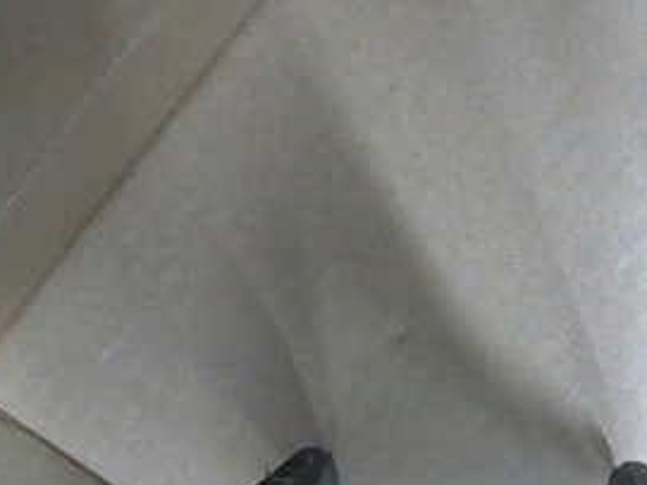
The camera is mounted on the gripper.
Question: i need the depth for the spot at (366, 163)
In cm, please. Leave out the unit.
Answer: 14.0

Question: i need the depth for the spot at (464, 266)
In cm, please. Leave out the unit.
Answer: 14.3

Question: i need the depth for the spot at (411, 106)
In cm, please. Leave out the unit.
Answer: 13.8

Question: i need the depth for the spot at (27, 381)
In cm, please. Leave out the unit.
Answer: 15.2

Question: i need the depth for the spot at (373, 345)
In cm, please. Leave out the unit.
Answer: 14.7

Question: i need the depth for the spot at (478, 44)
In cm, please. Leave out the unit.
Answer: 13.5

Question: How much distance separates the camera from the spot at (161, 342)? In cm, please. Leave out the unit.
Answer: 14.9

